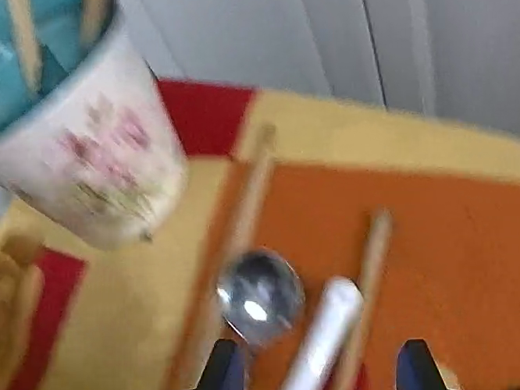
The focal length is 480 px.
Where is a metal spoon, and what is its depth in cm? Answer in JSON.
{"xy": [258, 290], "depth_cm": 21.4}
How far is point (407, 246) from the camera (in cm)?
22.9
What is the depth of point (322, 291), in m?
0.228
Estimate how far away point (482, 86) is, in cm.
56.8
